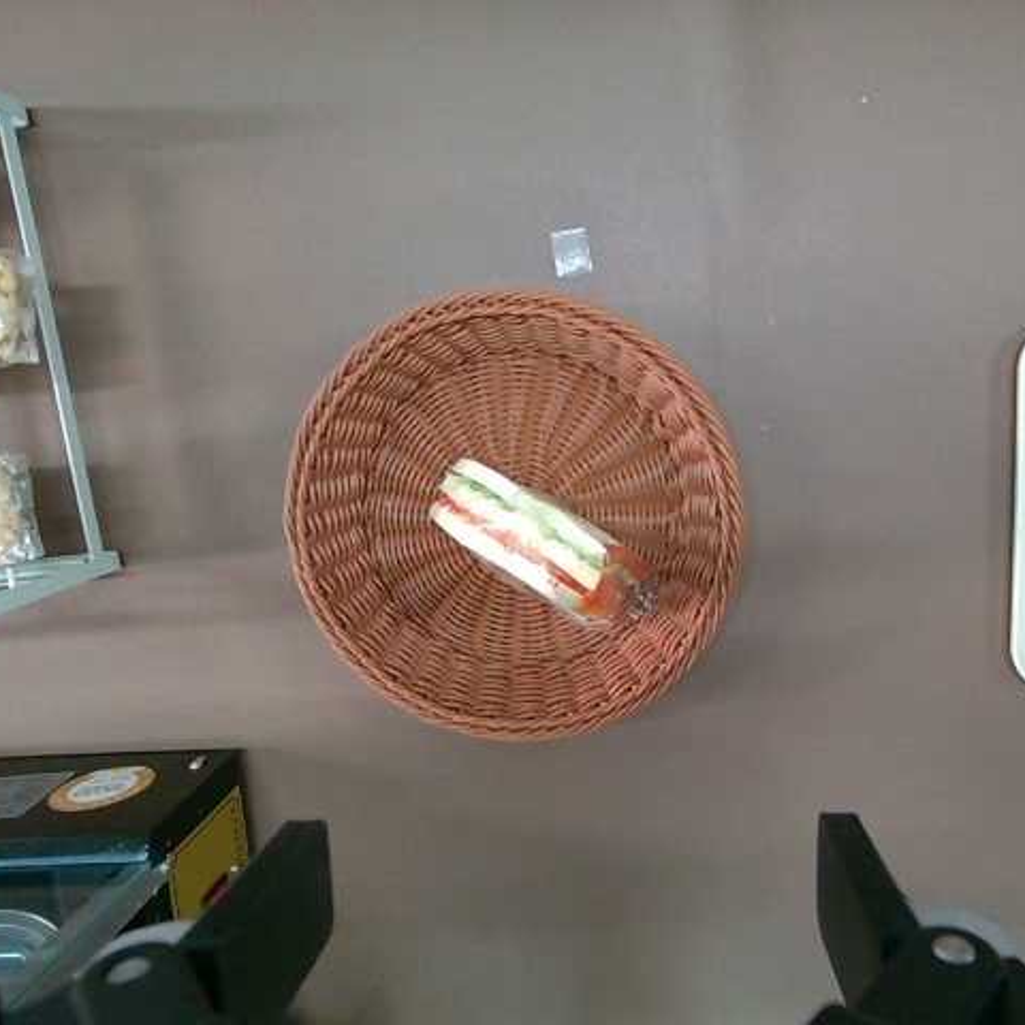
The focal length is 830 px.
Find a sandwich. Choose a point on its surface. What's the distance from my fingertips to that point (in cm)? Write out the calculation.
Where the fingertips would meet: at (568, 790), depth ≈ 16.3 cm
Sandwich: at (539, 541), depth ≈ 48.9 cm
Ahead = object depth − fingertip depth = 48.9 − 16.3 = 32.6 cm
Right of the fingertips ≈ -4.1 cm
Down from the fingertips ≈ -4.3 cm
Distance = √(ahead² + right² + down²) = √(32.6² + (-4.1)² + (-4.3)²) = 33.1 cm
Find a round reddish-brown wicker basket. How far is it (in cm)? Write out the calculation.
Pixel: (370, 579)
Opposite edges: (285, 515), (744, 515)
Size in pixels = 744 − 285 = 459 px
Real size ≈ 29.6 cm
Distance from the camera = focal length × real size ÷ size in pixels = 830 × 29.6 ÷ 459 = 53.5 cm
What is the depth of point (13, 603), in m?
0.496
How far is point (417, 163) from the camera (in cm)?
55.1
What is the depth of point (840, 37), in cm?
53.6
